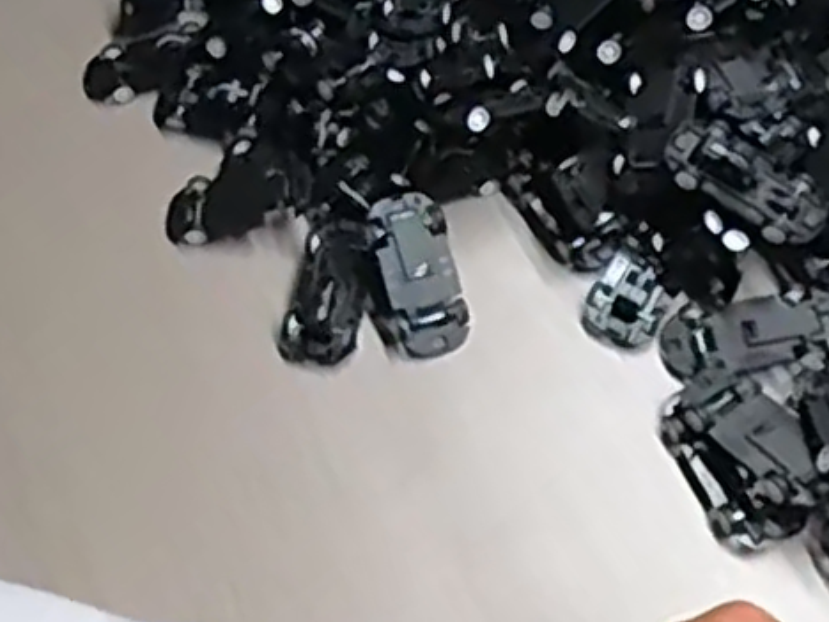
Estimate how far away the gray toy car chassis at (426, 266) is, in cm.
45.8
